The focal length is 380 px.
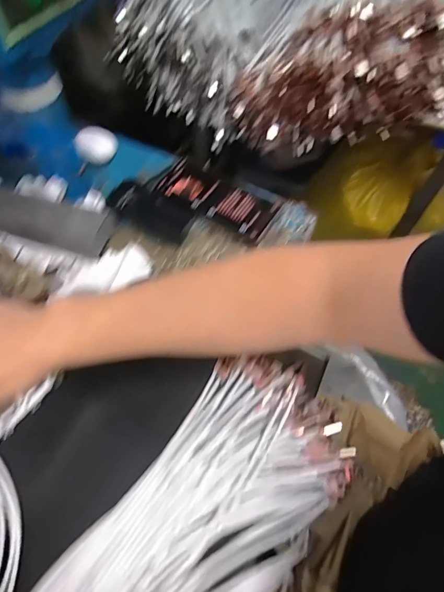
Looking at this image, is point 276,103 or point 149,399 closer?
point 149,399

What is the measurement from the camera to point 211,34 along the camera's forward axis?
65.0cm

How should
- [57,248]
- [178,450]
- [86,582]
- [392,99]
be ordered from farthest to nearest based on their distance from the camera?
[392,99], [57,248], [178,450], [86,582]

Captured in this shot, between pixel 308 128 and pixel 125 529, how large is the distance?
648mm

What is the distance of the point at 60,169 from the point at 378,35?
1.622ft

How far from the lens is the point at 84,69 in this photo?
1461mm

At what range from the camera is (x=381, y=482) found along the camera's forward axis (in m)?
0.472

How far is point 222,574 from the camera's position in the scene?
302 mm

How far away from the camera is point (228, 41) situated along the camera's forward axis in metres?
0.661

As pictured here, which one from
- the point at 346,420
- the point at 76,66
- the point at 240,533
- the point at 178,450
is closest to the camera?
the point at 240,533

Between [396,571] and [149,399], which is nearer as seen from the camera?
[149,399]

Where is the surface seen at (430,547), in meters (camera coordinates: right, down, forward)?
(0.246, 0.298, 0.447)

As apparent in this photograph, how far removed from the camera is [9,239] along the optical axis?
1.362 feet

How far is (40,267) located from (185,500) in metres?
0.280

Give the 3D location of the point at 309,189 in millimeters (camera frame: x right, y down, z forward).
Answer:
(349, -427, 1509)

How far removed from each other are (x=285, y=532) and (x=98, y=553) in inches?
6.26

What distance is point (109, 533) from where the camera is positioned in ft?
1.022

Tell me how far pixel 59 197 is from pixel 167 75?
386 millimetres

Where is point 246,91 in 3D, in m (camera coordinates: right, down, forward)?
(0.044, -0.373, 0.687)

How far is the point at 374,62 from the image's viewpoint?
581mm

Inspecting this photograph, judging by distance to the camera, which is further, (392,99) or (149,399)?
(392,99)

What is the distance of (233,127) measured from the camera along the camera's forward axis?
70.7 cm

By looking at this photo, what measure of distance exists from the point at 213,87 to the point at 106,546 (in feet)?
2.192
